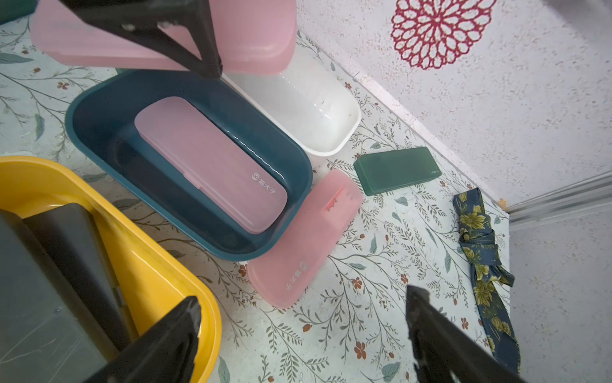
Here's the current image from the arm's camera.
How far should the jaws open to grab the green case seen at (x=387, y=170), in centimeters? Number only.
7.2

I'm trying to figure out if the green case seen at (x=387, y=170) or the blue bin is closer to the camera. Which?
blue bin

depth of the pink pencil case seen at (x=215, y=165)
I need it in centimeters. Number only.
28.2

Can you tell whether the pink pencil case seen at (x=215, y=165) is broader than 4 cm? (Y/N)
Y.

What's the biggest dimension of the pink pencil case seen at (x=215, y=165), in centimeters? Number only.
21.9

